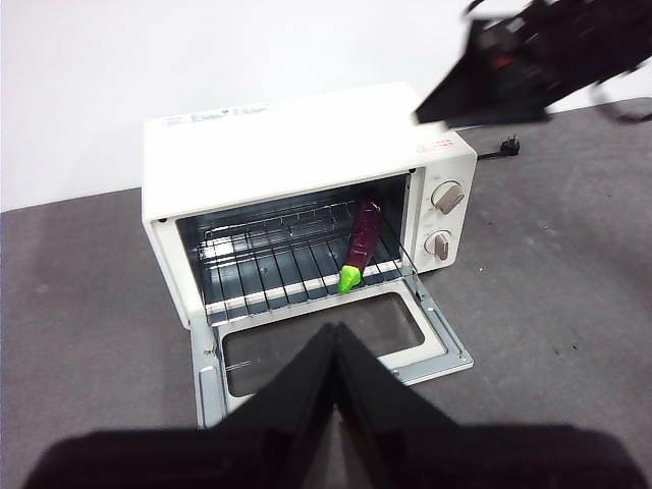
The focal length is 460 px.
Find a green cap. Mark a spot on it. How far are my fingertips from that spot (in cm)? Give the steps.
Where the fingertips would meet: pixel (337, 356), depth: about 12.3 cm
Green cap: pixel (349, 274), depth: about 52.1 cm
Forward = object depth - fingertip depth = 52.1 - 12.3 = 39.8 cm
Right of the fingertips: about 1.7 cm
Down from the fingertips: about 0.4 cm
Total distance = sqrt(forward^2 + right^2 + down^2) = sqrt(39.8^2 + 1.7^2 + 0.4^2) = 39.8 cm
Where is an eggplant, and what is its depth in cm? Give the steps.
Position in the image: (368, 221)
Opposite edges: (350, 240), (375, 247)
Span in pixels = sqrt((375 - 350)^2 + (247 - 240)^2) = 26 px
True span: about 3.2 cm
Distance = focal length * true span / span in pixels = 460 * 3.2 / 26 = 56.6 cm
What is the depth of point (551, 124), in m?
0.964
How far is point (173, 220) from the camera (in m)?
0.450
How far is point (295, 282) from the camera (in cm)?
61.6
